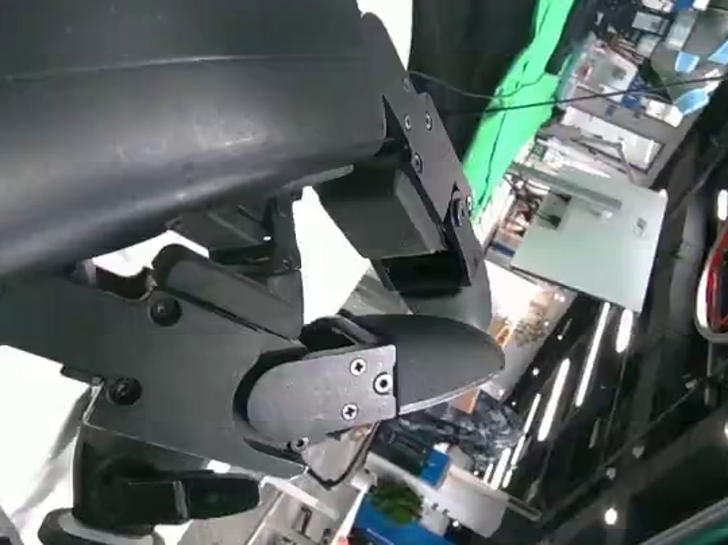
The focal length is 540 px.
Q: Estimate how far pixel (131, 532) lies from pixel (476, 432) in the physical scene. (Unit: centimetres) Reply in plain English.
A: My estimate is 172 cm.
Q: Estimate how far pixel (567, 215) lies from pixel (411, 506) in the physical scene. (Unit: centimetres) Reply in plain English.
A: My estimate is 487 cm.
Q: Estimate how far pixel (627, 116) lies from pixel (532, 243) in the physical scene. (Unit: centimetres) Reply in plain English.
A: My estimate is 528 cm.
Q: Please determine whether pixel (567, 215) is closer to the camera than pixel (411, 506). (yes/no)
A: yes
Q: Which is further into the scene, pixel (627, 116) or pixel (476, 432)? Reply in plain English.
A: That's pixel (627, 116).
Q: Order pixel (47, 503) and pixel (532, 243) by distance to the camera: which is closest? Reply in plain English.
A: Should be pixel (47, 503).
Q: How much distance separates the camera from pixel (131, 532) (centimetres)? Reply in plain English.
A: Its depth is about 34 cm.
